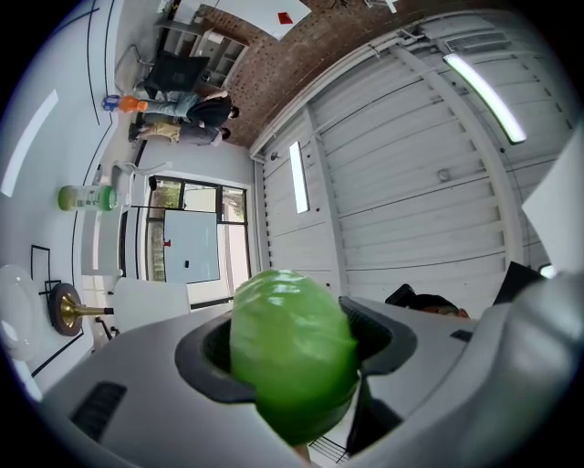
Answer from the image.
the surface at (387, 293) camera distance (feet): 4.5
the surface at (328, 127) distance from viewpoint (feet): 6.4
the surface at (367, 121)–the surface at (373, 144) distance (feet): 1.4
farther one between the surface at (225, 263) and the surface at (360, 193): surface at (225, 263)
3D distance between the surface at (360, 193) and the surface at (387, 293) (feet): 4.2
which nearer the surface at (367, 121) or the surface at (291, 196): surface at (367, 121)
